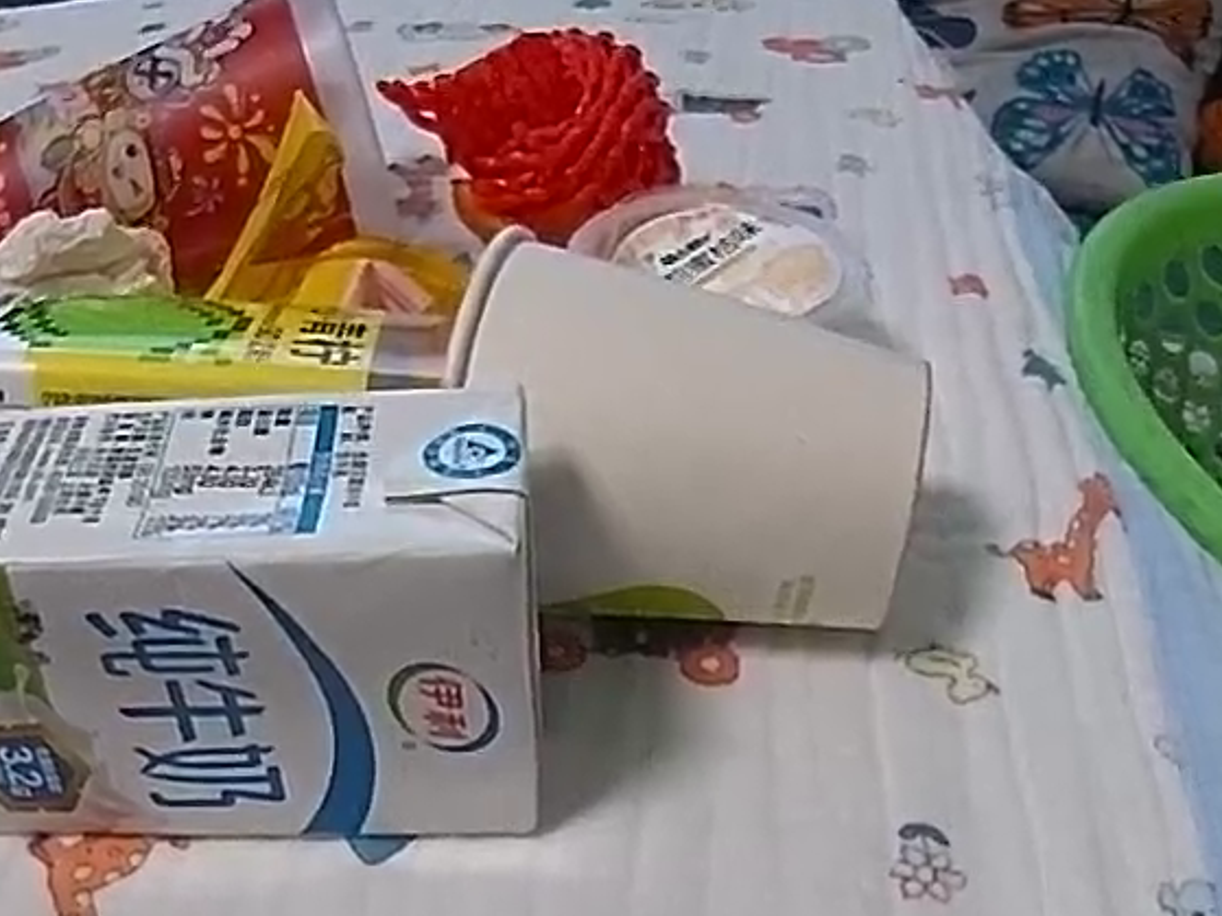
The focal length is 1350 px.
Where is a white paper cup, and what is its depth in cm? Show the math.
Pixel: (718, 460)
Opposite edges: (626, 610), (723, 299)
Apparent span = √((723 − 626)² + (610 − 299)²) = 326 px
Physical span ≈ 5.9 cm
Distance from the camera = focal length × physical span / apparent span = 1350 × 5.9 / 326 = 24.4 cm
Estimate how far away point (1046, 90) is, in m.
1.07
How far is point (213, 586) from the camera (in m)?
0.19
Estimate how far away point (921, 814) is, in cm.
22.5
